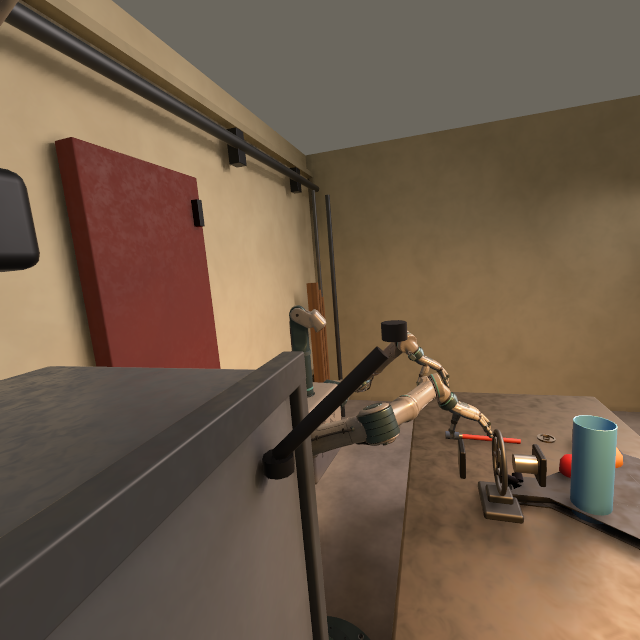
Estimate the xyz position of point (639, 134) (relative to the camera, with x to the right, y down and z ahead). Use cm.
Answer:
(280.5, -162.9, 307.6)

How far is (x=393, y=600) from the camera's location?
5.723ft

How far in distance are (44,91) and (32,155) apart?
10.09 inches

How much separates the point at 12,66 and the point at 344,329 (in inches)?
135.05

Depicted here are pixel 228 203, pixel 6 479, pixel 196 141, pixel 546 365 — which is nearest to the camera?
pixel 6 479

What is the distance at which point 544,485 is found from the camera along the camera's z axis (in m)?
1.13

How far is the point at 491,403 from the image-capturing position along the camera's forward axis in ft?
6.69

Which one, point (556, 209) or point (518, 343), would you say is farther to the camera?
point (518, 343)

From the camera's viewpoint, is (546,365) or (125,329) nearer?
(125,329)

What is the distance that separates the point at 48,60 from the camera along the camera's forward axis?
128.4 cm

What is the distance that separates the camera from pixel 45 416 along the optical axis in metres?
0.62

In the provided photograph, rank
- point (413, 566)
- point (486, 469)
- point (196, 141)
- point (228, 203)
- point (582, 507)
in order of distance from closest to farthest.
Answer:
point (413, 566) → point (582, 507) → point (486, 469) → point (196, 141) → point (228, 203)

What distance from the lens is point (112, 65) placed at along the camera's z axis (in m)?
1.35

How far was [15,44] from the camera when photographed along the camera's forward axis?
3.877 feet

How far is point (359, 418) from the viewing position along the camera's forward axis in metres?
0.89

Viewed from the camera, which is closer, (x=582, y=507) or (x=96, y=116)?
(x=582, y=507)

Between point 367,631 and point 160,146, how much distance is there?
2.56 m

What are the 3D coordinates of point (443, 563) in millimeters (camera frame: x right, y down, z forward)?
(356, 702, 1011)

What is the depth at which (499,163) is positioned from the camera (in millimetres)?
3424

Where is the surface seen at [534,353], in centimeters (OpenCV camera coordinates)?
(222.0, 34.7, 362.6)

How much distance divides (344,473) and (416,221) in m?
2.60

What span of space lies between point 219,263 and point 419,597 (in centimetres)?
198.3

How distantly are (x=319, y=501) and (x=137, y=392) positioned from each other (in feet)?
7.12
